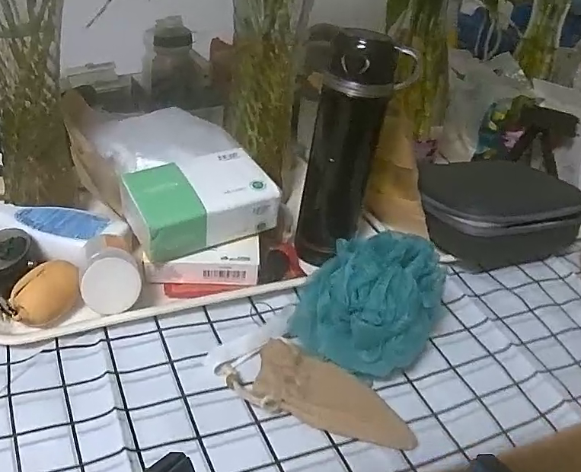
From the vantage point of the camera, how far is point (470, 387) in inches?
18.03

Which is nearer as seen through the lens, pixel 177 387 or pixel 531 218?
pixel 177 387

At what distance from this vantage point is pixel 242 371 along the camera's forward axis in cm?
44.9

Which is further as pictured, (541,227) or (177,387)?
(541,227)

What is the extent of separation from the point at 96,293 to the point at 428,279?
27.5 centimetres

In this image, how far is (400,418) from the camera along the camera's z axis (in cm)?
42.3

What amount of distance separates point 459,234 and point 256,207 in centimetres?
21.5

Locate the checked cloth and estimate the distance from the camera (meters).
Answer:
(47,390), 0.402 meters

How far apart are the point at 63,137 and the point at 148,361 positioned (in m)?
0.264

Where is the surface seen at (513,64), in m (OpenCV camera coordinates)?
(0.335, -0.276, 0.797)

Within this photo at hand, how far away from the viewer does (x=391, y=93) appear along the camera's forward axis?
19.66 inches

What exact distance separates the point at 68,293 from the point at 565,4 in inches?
30.78

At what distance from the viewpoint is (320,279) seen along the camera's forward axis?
17.61 inches

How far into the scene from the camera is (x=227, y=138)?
0.609 m

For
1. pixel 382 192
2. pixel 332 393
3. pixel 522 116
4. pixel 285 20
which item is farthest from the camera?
pixel 522 116

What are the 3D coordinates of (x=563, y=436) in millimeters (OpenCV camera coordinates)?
(119, 84, 213)

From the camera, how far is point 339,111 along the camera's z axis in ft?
1.649

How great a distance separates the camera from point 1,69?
490 millimetres
